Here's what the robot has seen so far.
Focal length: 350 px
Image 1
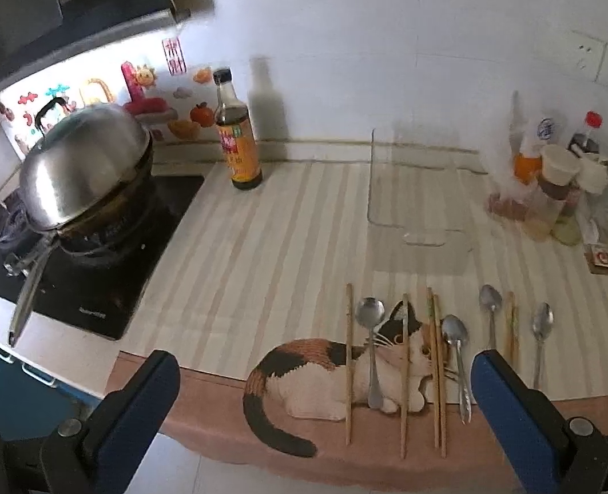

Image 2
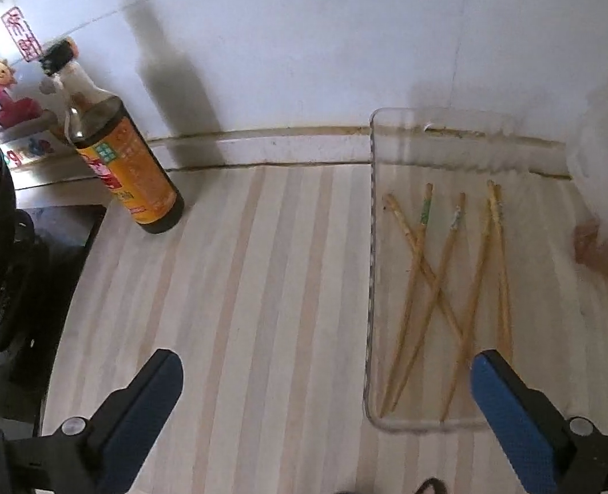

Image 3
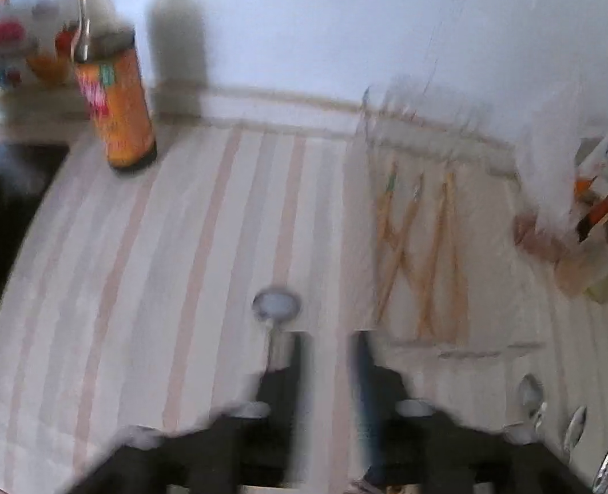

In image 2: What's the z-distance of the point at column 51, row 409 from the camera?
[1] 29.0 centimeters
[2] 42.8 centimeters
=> 1
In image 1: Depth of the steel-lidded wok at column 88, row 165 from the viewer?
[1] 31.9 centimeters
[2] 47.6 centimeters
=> 2
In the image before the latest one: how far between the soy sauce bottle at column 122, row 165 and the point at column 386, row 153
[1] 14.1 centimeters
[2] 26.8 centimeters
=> 2
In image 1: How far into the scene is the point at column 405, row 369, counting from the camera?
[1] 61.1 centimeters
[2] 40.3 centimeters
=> 2
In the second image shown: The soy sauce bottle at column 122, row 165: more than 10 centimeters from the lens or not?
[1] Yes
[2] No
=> 1
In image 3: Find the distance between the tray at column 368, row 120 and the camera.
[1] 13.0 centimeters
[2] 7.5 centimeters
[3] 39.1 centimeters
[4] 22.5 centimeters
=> 3
